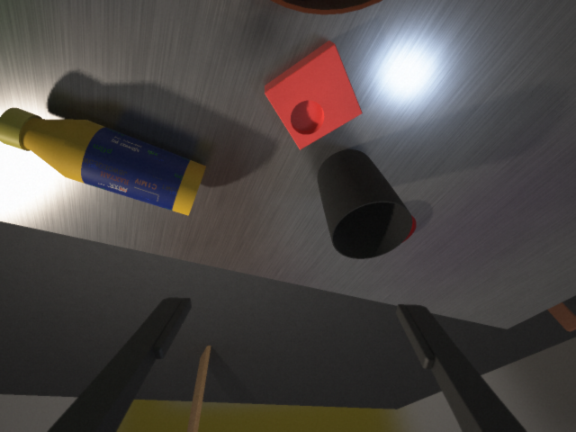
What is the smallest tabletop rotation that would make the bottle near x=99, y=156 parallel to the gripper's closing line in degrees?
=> 28 deg
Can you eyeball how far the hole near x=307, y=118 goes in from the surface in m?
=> 0.01 meters
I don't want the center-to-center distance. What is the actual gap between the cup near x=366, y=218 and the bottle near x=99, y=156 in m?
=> 0.11 meters
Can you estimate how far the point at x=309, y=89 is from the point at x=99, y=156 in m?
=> 0.17 meters
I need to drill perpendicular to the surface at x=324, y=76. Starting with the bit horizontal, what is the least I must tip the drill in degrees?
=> 90 deg
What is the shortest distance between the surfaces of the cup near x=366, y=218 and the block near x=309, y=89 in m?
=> 0.03 meters
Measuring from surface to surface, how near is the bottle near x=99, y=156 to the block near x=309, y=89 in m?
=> 0.08 meters
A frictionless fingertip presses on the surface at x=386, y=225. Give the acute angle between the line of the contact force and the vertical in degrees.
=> 89 deg
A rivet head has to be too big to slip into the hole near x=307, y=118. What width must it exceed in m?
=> 0.03 meters
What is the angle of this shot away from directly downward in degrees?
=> 41 deg
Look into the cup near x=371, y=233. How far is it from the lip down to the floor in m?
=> 0.09 meters
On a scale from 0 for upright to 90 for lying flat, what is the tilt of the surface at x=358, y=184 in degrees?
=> 1 deg
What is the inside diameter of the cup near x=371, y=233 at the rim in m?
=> 0.06 meters
